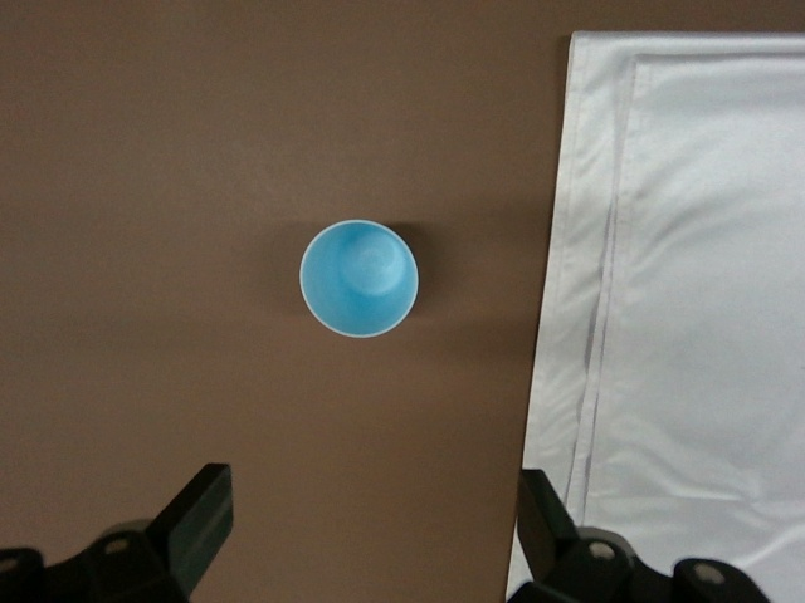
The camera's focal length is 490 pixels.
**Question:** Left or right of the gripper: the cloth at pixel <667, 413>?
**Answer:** right

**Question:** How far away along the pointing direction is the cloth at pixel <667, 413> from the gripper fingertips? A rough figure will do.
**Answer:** 24 cm

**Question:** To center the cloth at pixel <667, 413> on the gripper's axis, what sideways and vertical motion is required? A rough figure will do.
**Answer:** 23 cm to the right; 5 cm down

